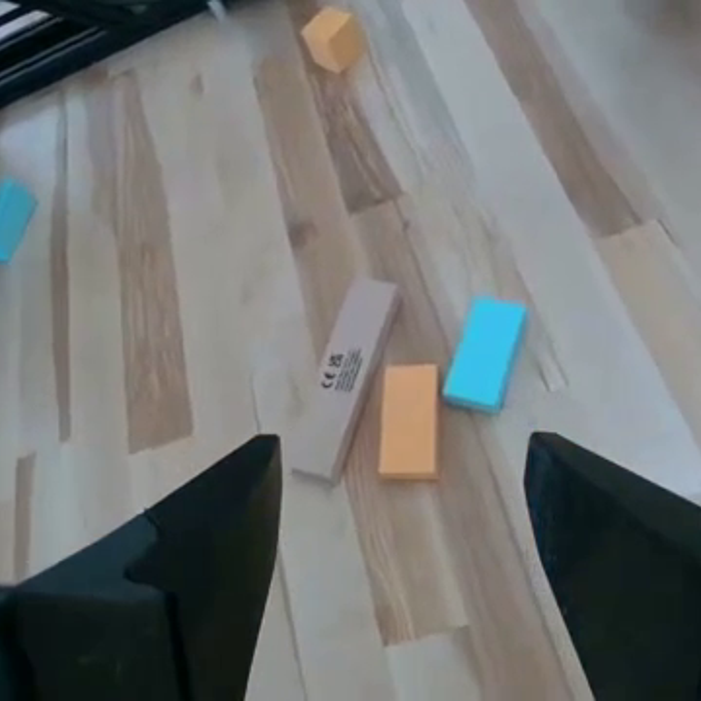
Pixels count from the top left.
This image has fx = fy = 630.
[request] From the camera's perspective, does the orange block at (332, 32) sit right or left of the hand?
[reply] left
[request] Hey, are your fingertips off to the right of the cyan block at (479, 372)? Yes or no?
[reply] no
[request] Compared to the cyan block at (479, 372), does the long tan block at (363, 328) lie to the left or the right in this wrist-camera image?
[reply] left
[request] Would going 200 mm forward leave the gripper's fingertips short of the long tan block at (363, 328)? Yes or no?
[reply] yes
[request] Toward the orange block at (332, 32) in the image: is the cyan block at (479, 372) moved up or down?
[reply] up
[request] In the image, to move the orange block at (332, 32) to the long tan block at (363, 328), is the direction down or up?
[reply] down
